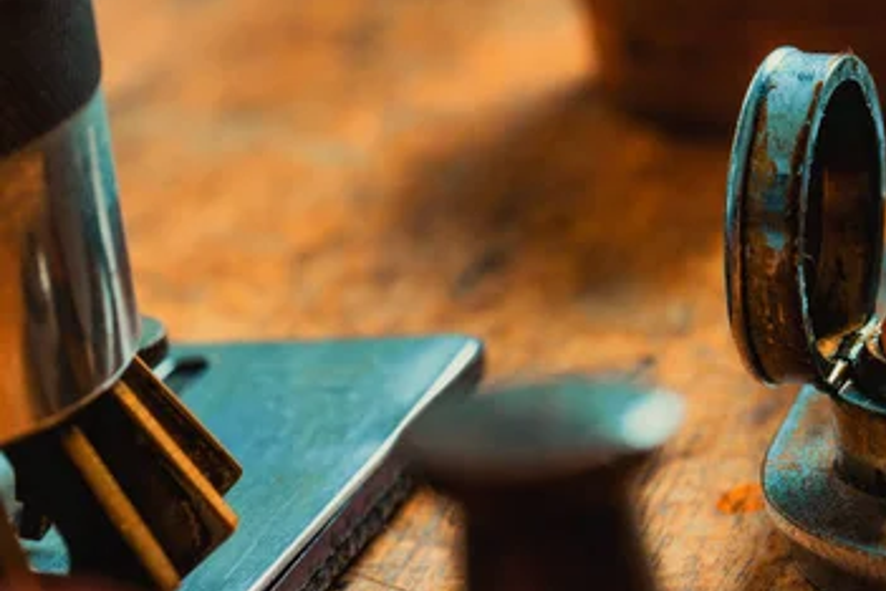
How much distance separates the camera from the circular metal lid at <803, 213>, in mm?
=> 390mm
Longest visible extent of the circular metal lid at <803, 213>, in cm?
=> 4.0cm
